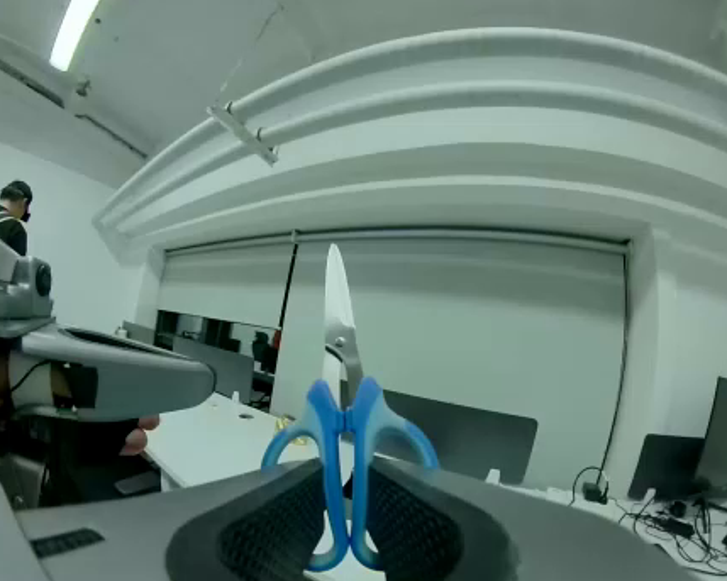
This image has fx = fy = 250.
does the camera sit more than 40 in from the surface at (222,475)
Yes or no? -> No
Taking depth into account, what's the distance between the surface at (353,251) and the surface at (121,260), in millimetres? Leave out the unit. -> 3123
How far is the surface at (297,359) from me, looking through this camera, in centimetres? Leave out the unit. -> 140.8
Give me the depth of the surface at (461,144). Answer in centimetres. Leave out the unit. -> 102.5
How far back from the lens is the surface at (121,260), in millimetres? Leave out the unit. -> 2481
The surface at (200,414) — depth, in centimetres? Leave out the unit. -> 88.6
